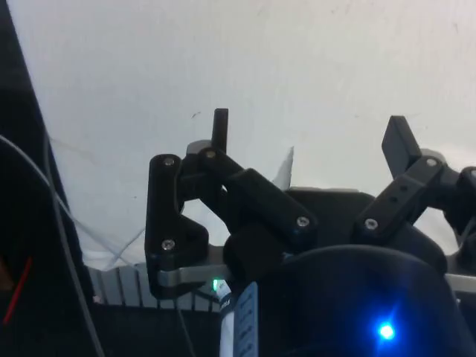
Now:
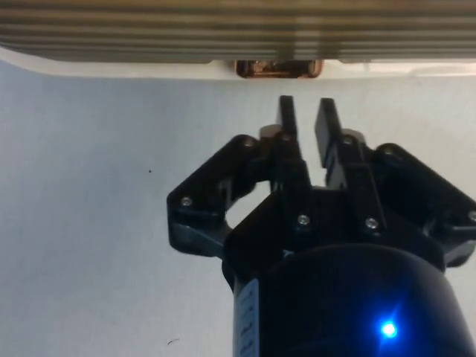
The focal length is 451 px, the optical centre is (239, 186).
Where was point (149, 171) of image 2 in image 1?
out of view
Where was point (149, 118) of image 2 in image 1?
out of view
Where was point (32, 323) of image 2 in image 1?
[86, 103]
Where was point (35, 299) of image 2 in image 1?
[83, 81]
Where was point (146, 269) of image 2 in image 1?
[163, 48]
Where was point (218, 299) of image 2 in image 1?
[226, 73]
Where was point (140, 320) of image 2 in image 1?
[167, 96]
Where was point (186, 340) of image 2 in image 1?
[206, 113]
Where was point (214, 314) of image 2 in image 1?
[225, 88]
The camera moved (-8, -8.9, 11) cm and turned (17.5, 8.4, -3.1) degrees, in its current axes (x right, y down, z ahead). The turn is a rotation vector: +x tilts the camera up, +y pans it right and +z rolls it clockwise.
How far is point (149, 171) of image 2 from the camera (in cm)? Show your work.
Match in image 1: out of view, so can't triangulate
Depth ≈ 42.0 cm
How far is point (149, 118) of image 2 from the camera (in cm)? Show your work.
Match in image 1: out of view, so can't triangulate
Depth ≈ 39.6 cm
